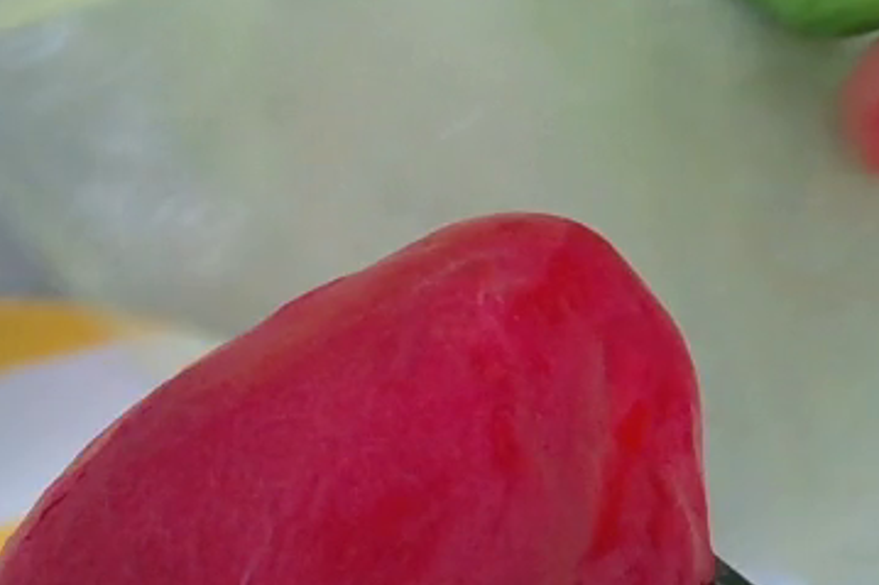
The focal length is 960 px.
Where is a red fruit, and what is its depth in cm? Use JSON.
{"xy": [339, 529], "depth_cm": 6.8}
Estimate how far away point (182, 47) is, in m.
0.219
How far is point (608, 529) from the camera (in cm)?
7.6
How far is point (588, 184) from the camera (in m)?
0.246
